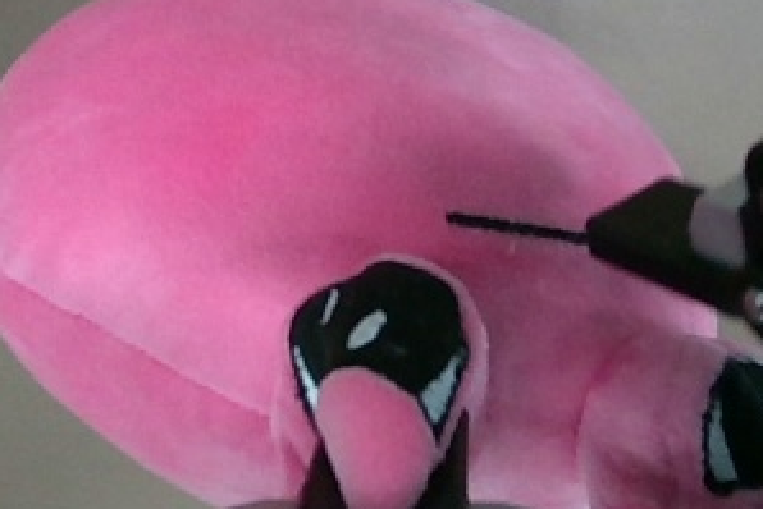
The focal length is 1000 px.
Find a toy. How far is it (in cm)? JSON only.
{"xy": [275, 203], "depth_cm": 18.9}
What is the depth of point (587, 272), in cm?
18.5
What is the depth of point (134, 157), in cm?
19.5
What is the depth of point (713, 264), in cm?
16.4
